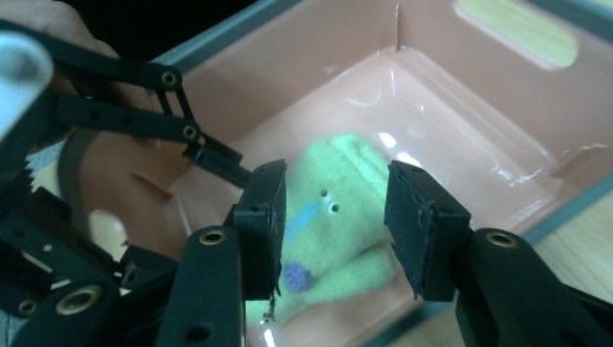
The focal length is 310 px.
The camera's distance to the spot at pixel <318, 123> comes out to 0.251 meters.
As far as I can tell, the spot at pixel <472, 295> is 0.065 meters from the camera.
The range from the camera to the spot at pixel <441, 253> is 0.075 meters.
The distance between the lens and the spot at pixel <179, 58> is 0.196 meters.
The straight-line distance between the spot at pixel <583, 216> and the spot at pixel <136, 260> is 0.243 meters.
